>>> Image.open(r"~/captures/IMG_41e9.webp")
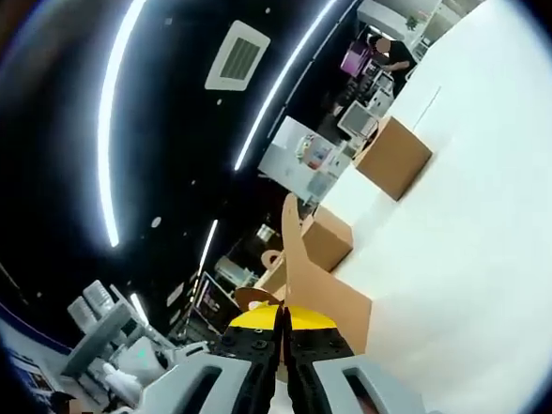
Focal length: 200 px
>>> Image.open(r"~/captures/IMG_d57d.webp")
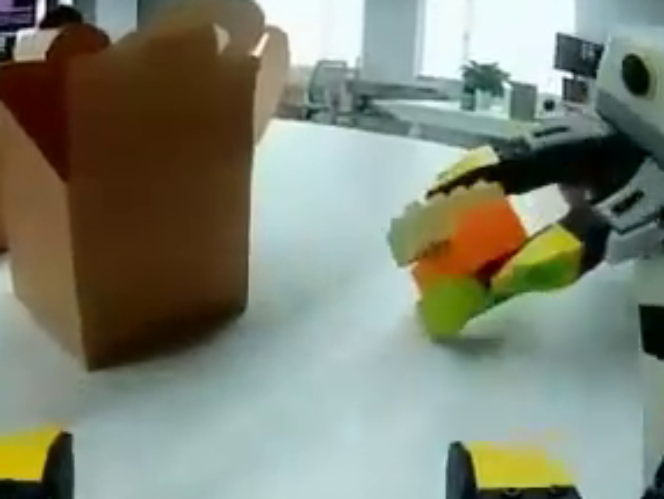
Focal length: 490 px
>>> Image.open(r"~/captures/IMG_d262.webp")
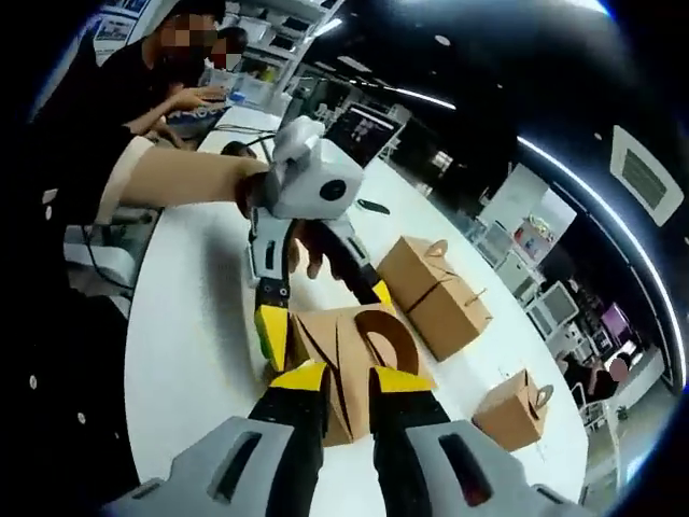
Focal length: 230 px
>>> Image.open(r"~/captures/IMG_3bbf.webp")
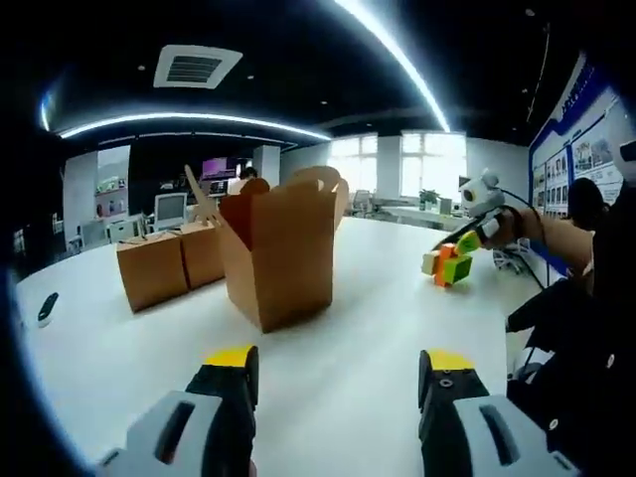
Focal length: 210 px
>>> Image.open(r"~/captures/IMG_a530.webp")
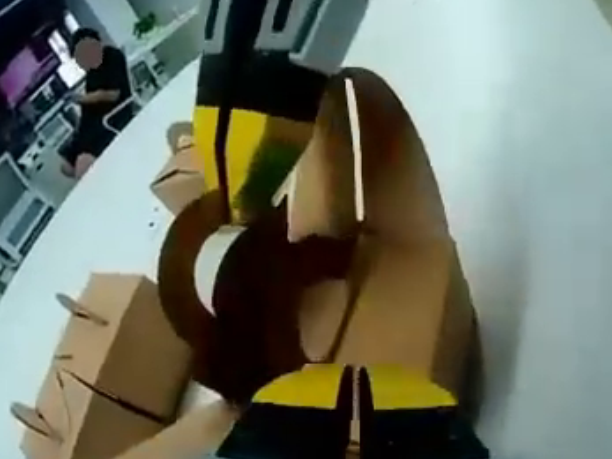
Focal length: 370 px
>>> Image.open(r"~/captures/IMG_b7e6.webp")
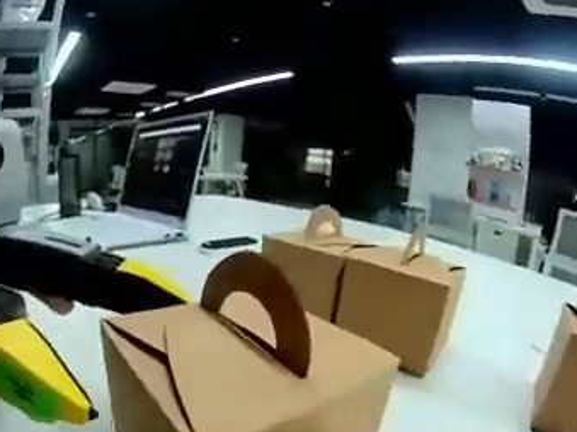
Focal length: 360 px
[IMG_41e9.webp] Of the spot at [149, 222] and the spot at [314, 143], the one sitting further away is the spot at [314, 143].
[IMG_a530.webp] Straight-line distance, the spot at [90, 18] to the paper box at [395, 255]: twenty-one feet.
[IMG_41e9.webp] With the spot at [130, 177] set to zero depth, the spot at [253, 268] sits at twelve feet.
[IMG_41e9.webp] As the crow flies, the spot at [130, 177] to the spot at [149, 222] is four feet.
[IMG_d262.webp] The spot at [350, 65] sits thirteen feet from the camera.
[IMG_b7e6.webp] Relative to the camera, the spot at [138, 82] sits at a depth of seventeen feet.
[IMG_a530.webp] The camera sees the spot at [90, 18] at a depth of fourteen feet.
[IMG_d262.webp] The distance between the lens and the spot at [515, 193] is thirteen feet.
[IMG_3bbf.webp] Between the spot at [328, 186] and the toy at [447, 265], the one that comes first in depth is the spot at [328, 186].
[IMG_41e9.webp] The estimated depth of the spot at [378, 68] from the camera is seven feet.
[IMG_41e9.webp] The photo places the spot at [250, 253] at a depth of nineteen feet.
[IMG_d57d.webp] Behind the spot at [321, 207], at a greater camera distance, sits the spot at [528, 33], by twelve feet.
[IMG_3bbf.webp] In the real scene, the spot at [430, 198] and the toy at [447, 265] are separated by ten feet, point to point.
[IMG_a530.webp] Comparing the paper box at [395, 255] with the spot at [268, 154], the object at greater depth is the paper box at [395, 255].
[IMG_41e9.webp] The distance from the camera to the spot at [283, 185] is nineteen feet.
